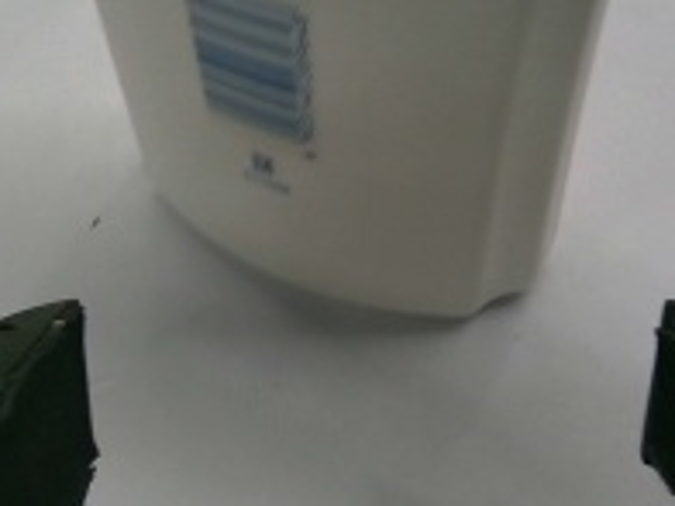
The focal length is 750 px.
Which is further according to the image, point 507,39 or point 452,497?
point 452,497

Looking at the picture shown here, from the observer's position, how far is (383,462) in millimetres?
149

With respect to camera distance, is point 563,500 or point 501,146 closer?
point 501,146

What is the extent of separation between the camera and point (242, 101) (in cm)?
13.0

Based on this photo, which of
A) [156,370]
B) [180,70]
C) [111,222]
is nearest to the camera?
[180,70]

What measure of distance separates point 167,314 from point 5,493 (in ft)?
0.33

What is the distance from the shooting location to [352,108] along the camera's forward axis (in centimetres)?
12.1

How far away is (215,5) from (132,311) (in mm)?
80

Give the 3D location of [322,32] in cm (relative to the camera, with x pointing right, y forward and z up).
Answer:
(-0.2, 11.2, 3.2)

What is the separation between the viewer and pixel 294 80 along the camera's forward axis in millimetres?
121

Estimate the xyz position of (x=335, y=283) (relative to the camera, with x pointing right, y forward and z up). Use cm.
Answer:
(-0.1, 16.3, -0.7)

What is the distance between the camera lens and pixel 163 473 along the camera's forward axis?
0.15m

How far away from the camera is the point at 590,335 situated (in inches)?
6.47

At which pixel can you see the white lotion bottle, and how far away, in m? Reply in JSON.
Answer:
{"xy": [366, 77], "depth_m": 0.116}

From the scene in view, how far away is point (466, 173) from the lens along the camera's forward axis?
12.8 cm

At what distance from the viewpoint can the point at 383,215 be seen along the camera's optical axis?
0.458 feet
